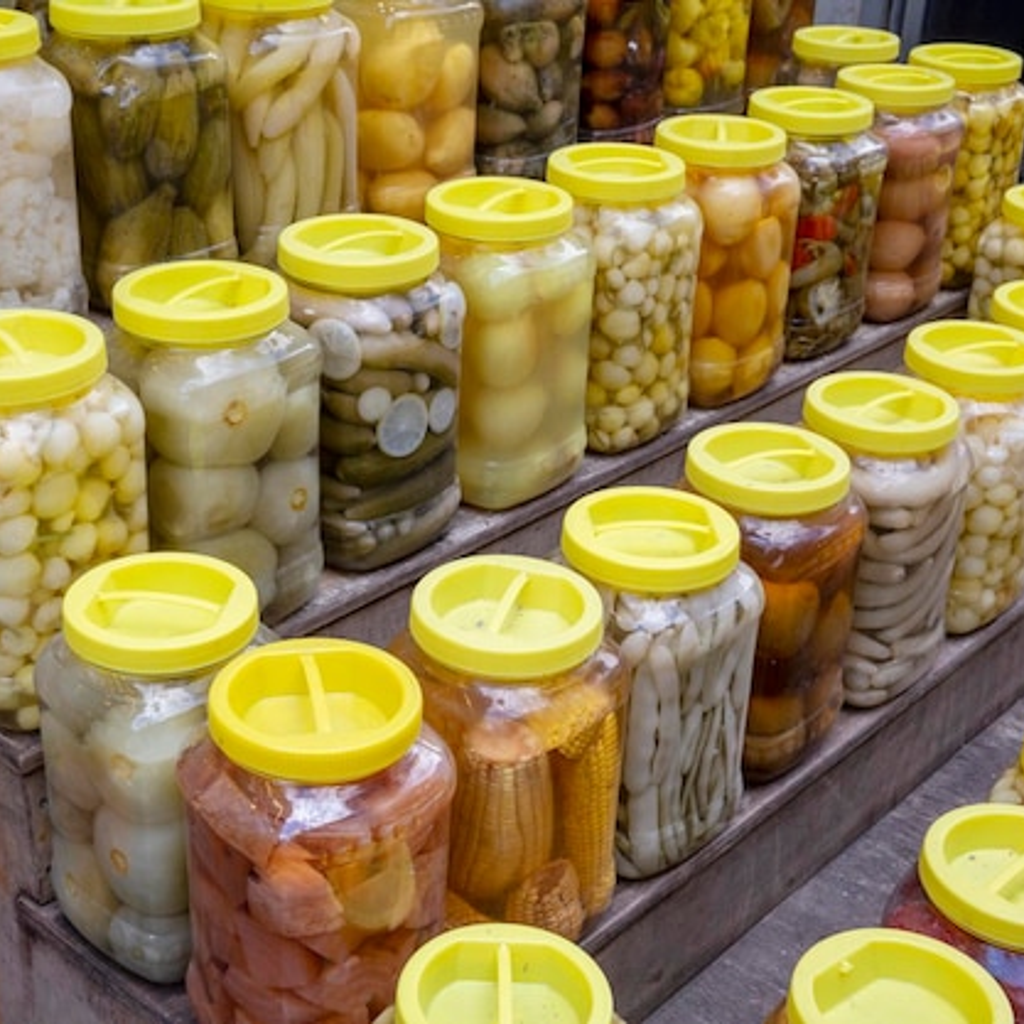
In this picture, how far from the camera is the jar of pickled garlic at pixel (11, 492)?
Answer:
1.40 metres.
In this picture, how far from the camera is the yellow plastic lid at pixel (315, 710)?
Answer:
1.32 metres.
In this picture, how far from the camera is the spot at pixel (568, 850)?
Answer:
1.46 metres.
